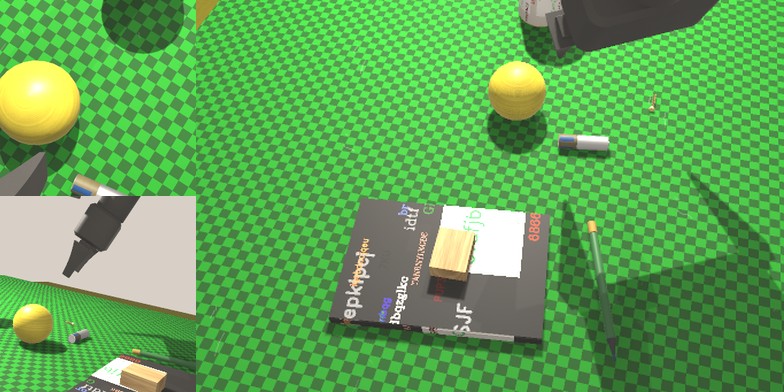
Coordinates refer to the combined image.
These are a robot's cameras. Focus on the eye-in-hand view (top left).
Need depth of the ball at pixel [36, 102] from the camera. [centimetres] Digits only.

17.8

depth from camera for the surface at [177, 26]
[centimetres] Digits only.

24.1

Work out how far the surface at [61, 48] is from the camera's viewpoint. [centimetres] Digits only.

24.3

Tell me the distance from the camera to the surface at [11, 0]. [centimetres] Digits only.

25.1

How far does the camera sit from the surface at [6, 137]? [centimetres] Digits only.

23.5

